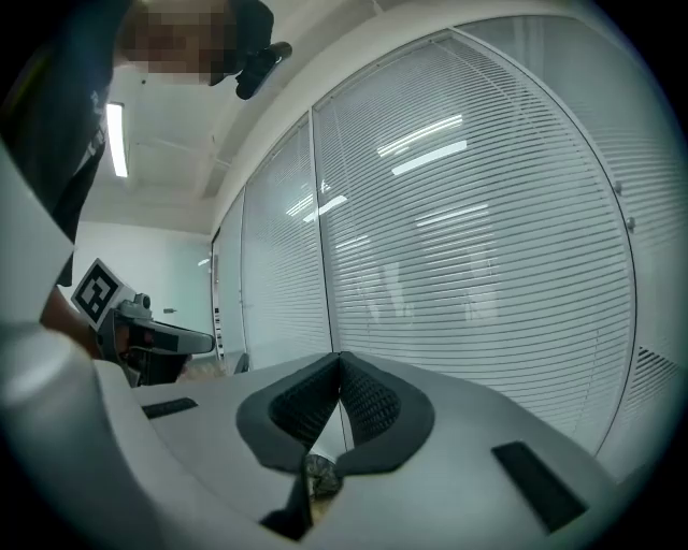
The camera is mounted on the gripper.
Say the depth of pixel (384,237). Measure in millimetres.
~570mm.
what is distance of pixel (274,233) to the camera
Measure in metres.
~1.046m.
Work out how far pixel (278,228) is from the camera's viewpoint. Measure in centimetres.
~101.2cm.
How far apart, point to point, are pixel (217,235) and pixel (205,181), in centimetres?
~119.3cm.
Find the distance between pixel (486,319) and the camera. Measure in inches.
~14.2in.
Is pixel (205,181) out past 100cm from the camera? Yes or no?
Yes.
